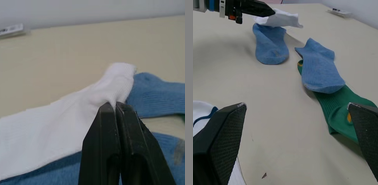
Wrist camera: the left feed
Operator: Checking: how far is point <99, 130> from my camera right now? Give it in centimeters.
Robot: Around 6.7 centimeters.
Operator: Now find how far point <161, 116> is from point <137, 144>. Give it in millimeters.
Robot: Around 150 millimeters.
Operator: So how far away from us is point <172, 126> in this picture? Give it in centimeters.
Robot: Around 18.0 centimeters.
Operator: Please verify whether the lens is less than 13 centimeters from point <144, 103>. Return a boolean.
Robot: False
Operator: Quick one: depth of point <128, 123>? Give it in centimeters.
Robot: Around 6.9 centimeters.
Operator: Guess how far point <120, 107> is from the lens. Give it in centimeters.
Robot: Around 8.3 centimeters.
